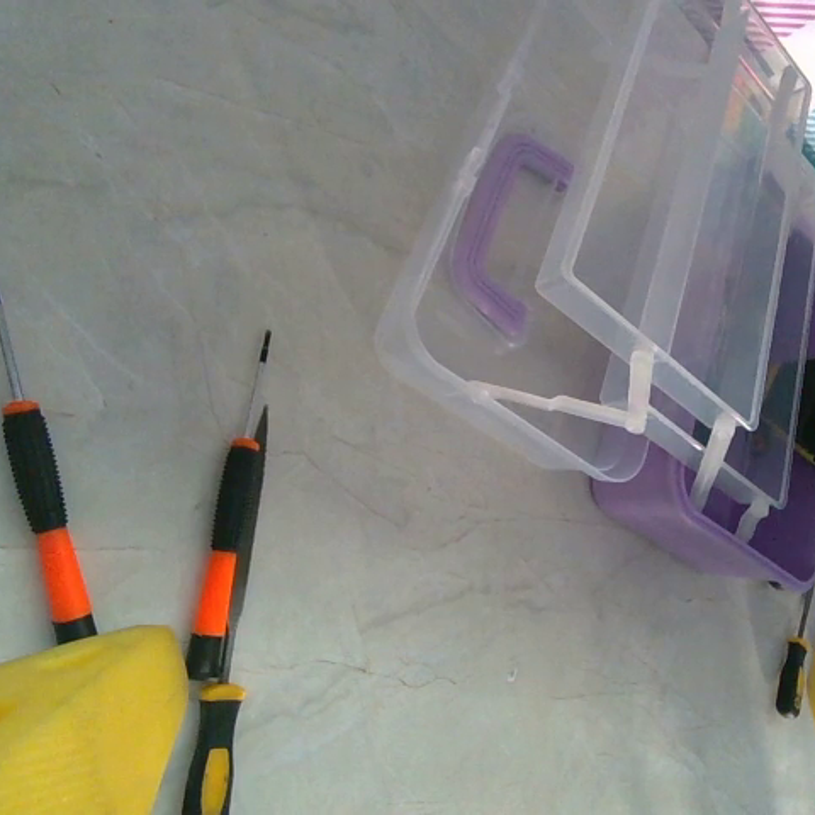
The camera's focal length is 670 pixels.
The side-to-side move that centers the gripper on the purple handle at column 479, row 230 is 7mm to the left.
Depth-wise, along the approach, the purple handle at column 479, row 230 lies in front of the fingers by 320mm.
